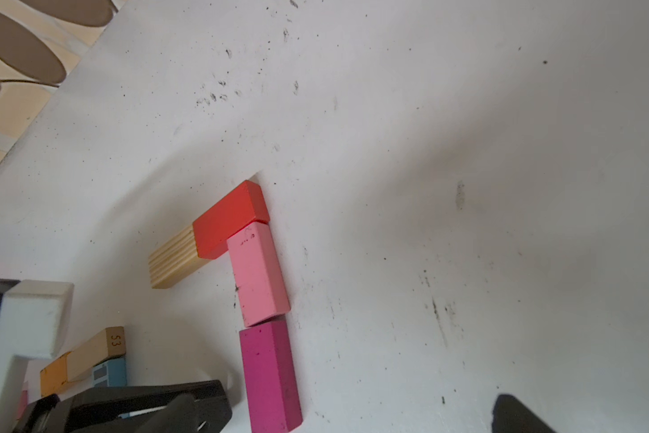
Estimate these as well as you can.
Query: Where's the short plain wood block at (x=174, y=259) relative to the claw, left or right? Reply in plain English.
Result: With the gripper as reference, the short plain wood block at (x=174, y=259) sits to the left.
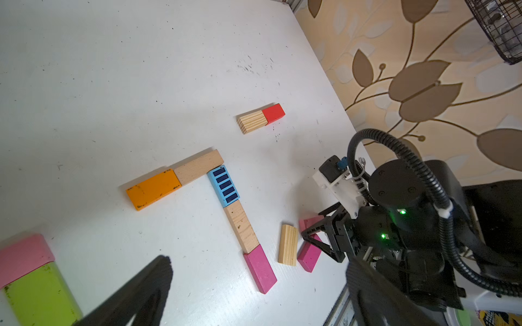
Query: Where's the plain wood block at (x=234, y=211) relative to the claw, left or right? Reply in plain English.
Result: With the gripper as reference, the plain wood block at (x=234, y=211) sits to the left.
